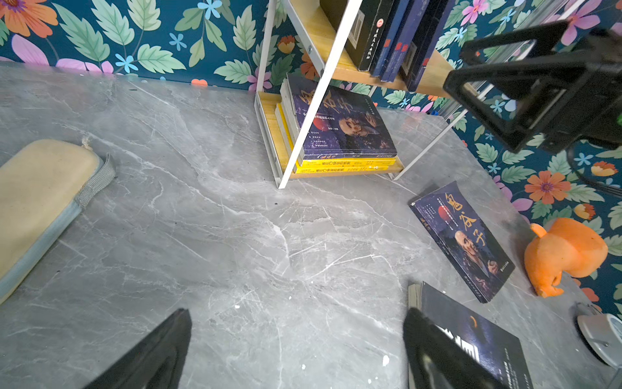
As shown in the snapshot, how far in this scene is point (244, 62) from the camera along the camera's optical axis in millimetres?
470

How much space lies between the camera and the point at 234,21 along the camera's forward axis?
411 mm

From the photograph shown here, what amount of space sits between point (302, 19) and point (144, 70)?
349mm

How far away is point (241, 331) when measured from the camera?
259 millimetres

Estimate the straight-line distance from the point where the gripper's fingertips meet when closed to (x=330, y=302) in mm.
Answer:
241

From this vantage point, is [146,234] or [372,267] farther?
[372,267]

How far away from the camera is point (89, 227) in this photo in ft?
0.856

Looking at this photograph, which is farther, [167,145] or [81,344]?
[167,145]

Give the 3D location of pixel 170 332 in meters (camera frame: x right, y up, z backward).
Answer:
(-0.043, -0.043, -0.074)

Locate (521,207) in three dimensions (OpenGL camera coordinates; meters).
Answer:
(0.692, -0.031, -0.671)

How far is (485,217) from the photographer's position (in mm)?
555

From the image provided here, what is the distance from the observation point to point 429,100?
762 mm

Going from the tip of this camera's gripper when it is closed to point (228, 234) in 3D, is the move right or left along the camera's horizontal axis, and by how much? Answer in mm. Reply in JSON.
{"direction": "left", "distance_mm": 99}

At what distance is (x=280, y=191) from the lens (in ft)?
1.251

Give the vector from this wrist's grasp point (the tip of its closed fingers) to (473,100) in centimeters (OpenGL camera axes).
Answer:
(15.0, 12.8, -9.0)

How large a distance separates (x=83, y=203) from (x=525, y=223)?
0.957 metres

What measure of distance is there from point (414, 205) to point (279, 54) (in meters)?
0.429

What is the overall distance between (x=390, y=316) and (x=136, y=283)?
0.346 meters

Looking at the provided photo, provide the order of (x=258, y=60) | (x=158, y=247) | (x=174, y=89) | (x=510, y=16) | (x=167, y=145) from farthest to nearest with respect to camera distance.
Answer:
1. (x=510, y=16)
2. (x=258, y=60)
3. (x=174, y=89)
4. (x=167, y=145)
5. (x=158, y=247)

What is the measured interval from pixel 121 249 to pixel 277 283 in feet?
0.637

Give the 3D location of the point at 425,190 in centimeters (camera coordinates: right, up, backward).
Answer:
(31.0, 1.5, -52.8)

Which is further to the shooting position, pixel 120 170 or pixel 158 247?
pixel 120 170

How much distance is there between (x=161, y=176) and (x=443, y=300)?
477 millimetres

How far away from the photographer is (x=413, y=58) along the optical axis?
0.772 ft

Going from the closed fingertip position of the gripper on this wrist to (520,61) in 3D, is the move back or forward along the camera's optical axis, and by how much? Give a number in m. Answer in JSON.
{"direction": "forward", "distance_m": 0.065}

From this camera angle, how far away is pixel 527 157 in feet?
2.132

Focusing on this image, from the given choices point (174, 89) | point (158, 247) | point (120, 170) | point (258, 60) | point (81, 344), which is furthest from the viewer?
point (258, 60)
